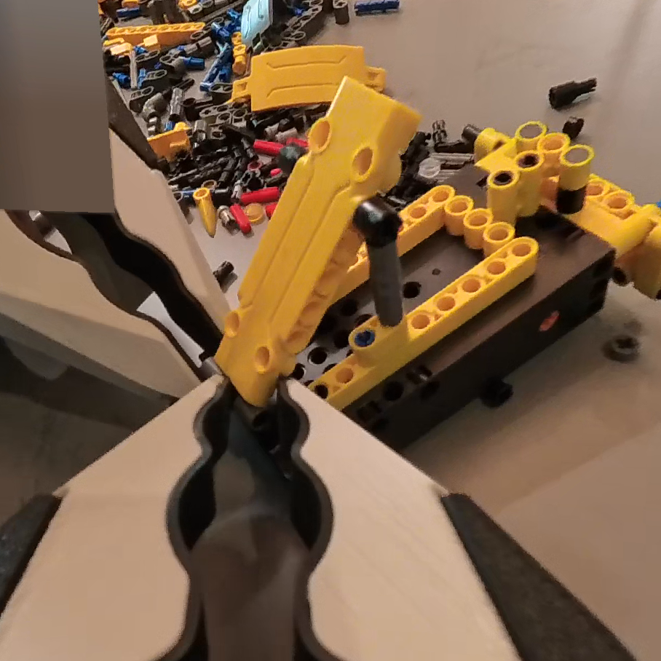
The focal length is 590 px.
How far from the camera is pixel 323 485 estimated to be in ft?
0.315

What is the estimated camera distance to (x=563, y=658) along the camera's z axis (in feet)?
0.221

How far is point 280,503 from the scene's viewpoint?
168 mm

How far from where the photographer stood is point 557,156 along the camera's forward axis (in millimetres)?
174

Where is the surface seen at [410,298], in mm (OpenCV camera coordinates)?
(21, -7, 177)

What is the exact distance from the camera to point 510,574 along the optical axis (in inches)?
3.14

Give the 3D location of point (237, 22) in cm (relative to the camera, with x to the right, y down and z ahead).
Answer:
(-5.8, -17.0, 37.5)

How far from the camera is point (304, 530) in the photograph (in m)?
0.107

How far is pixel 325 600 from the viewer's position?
0.072 m

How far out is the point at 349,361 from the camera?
156mm

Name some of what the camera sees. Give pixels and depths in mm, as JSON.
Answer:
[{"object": "long yellow panel", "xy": [312, 257], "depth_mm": 136}, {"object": "black-and-yellow brick model", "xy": [509, 302], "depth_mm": 166}]
